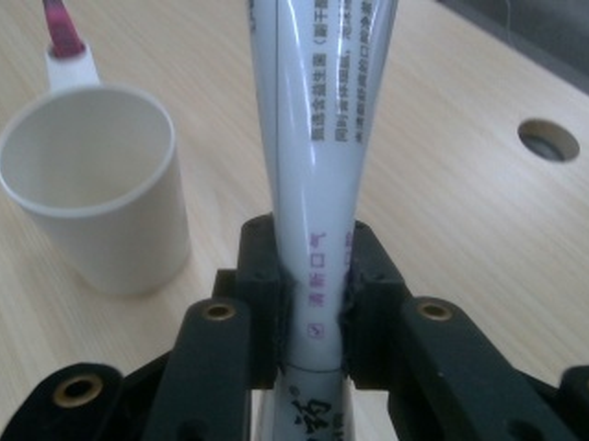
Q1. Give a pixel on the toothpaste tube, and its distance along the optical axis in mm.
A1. [323, 138], 69 mm

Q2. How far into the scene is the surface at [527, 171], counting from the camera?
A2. 318 mm

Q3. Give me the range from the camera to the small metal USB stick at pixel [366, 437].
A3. not found

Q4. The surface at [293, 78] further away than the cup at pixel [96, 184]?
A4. nope

